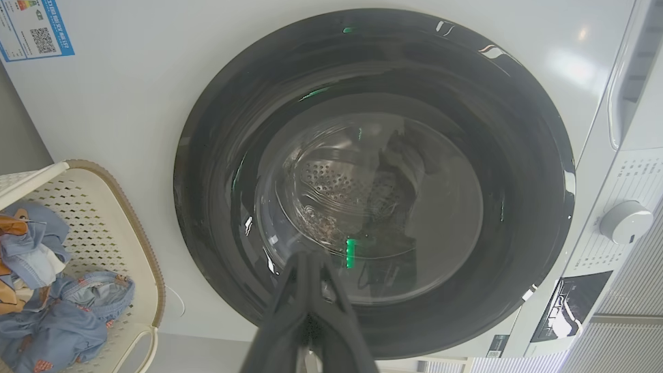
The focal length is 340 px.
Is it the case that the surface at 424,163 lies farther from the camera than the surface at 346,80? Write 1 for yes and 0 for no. 1
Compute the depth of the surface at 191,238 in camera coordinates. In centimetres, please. approximately 44.6 centimeters
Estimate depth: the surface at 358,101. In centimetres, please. approximately 36.6 centimeters
